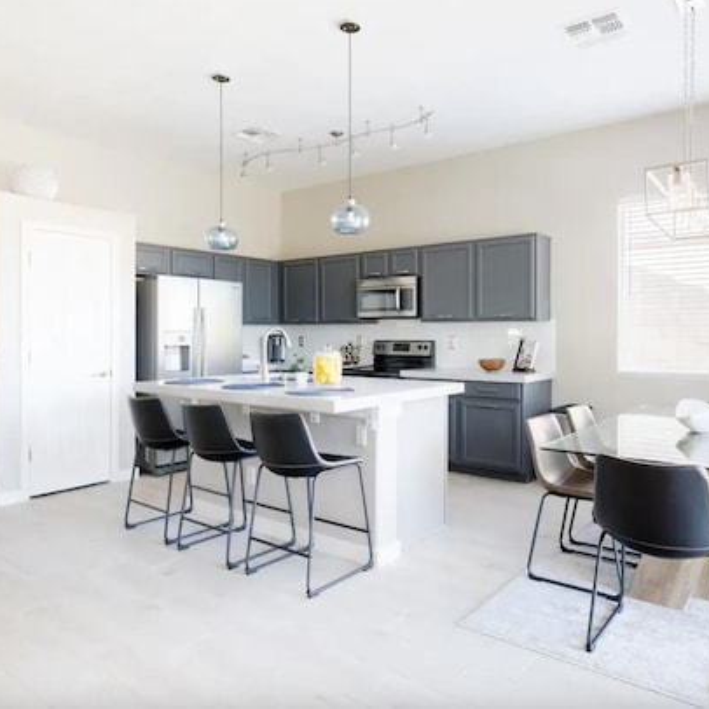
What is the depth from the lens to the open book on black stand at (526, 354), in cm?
539.8
